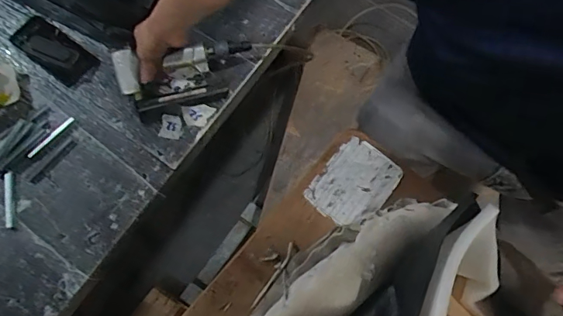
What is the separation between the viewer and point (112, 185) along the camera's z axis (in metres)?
0.763

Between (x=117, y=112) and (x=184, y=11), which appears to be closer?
(x=184, y=11)

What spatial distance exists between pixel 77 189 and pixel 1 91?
0.742ft

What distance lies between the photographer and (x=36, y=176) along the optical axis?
29.95 inches

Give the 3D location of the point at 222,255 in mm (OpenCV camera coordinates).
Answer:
(-189, 313, 1380)

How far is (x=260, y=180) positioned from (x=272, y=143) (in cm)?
14.9

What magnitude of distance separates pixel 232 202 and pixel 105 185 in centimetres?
77.5

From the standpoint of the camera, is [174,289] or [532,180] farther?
[174,289]

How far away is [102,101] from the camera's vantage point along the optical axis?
0.808m

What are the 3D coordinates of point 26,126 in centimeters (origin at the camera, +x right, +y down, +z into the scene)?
(-45.4, -5.6, 77.0)

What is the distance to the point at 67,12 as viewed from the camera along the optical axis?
83.8cm

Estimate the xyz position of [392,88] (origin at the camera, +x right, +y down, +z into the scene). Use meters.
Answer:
(0.155, -0.096, 0.600)

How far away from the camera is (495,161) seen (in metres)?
0.536

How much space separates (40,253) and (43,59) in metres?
0.355

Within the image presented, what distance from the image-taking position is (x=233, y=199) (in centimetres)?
151.8

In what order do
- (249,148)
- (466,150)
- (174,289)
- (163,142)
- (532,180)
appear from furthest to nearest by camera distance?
(249,148) > (174,289) > (163,142) > (466,150) > (532,180)

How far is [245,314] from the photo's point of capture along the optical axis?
1.432 feet

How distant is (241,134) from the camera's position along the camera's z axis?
157.9 cm

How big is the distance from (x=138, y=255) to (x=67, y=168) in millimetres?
747

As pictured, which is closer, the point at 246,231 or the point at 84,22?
the point at 84,22

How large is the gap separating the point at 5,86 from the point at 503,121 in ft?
2.651

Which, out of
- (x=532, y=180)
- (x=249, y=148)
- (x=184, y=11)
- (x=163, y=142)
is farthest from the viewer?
(x=249, y=148)

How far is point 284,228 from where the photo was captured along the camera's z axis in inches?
18.48
